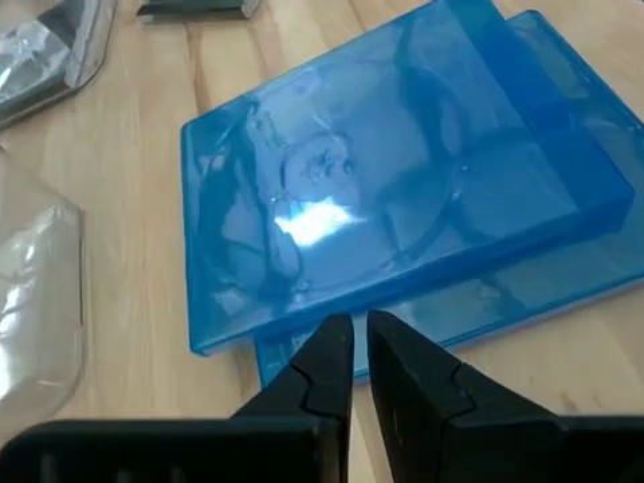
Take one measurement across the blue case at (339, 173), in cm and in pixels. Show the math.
Actual size: about 16.7 cm
Edge pixels: (184, 223), (566, 101)
Size in the image = sqrt((566 - 184)^2 + (223 - 101)^2) = 401 px
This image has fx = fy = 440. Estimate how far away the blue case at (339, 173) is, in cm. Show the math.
Distance from the camera = focal length * actual size / size in the image = 440 * 16.7 / 401 = 18.3 cm
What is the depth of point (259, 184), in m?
0.198
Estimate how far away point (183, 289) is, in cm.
22.2
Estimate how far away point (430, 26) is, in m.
0.202
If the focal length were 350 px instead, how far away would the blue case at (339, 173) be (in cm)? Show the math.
Distance from the camera = focal length * actual size / size in the image = 350 * 16.7 / 401 = 14.6 cm
